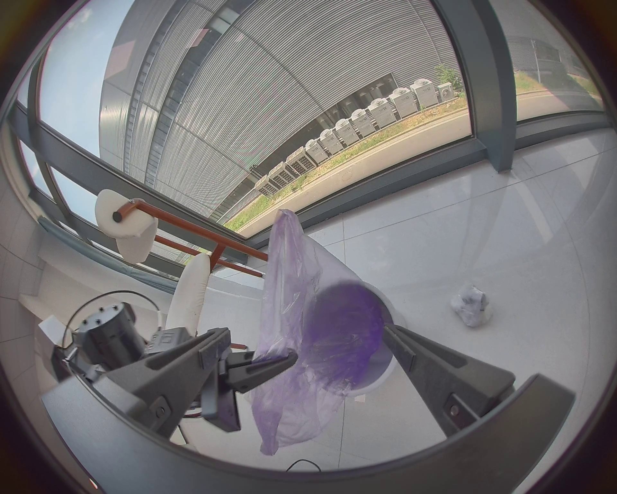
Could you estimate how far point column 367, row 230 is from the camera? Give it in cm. 62.2 centimetres, roughly.
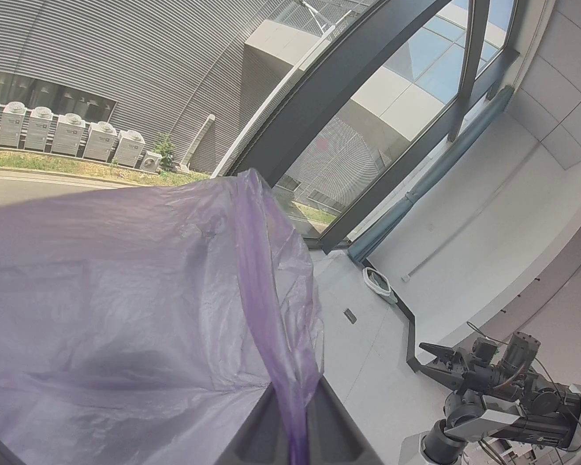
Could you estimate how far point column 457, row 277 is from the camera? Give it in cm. 230.5 centimetres, roughly.
